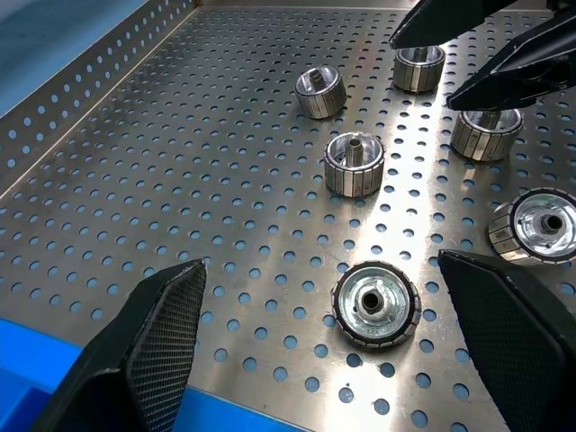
the surface at 3,269 camera depth: 0.225 metres
the surface at 376,315 camera depth: 0.158 metres
the surface at 198,166 camera depth: 0.258 metres
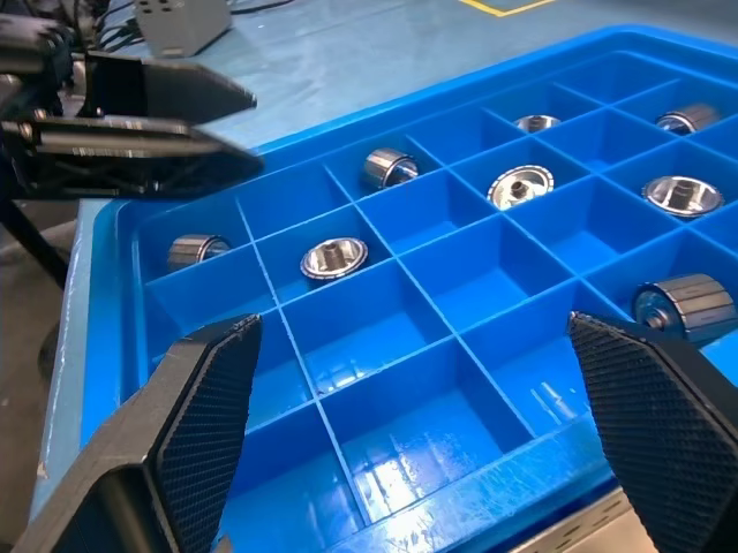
the surface at 688,283 camera depth: 0.174 metres
the surface at 449,448 camera depth: 0.176 metres
the surface at 182,532 camera depth: 0.063 metres
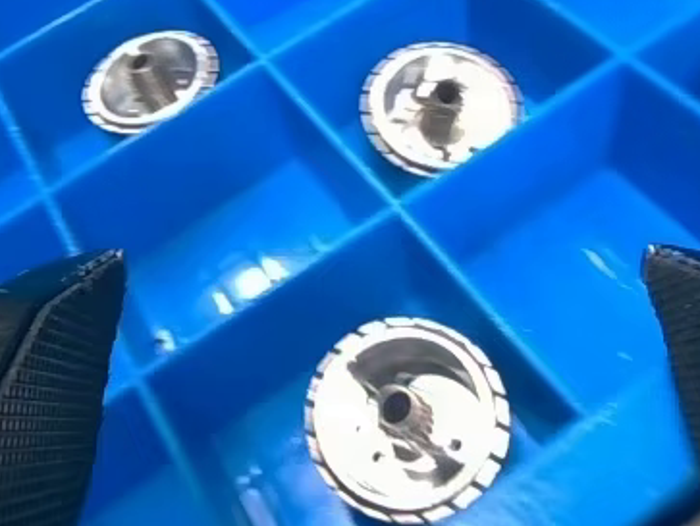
the surface at 394,203 camera depth: 0.149 metres
the surface at 675,99 camera depth: 0.152 metres
the surface at 43,457 camera depth: 0.074 metres
